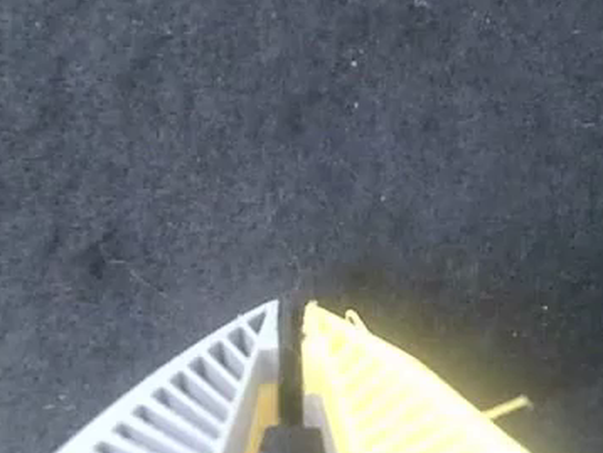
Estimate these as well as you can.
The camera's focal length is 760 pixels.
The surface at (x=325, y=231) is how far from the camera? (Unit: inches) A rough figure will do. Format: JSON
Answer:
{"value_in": 6}
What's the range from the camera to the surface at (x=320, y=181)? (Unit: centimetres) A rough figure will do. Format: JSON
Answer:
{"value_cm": 15}
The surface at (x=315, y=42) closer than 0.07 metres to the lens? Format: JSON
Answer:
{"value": false}
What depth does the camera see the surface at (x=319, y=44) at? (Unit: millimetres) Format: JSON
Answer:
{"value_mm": 152}
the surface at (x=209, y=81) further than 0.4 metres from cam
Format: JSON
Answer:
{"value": false}
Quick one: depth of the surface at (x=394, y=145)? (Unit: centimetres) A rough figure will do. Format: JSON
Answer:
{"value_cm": 15}
